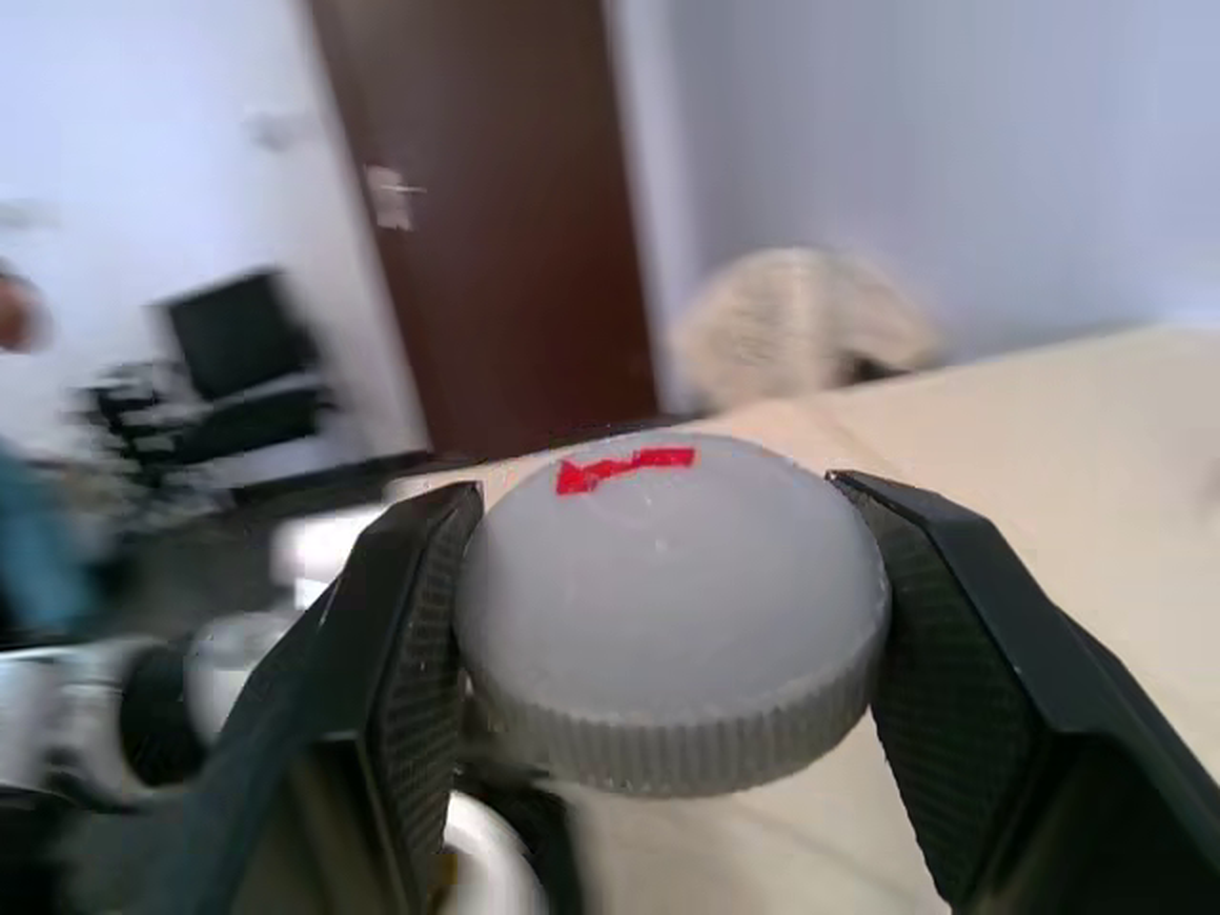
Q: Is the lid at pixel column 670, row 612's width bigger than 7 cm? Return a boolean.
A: False
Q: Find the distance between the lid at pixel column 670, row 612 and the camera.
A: The camera is 74 mm from the lid at pixel column 670, row 612.
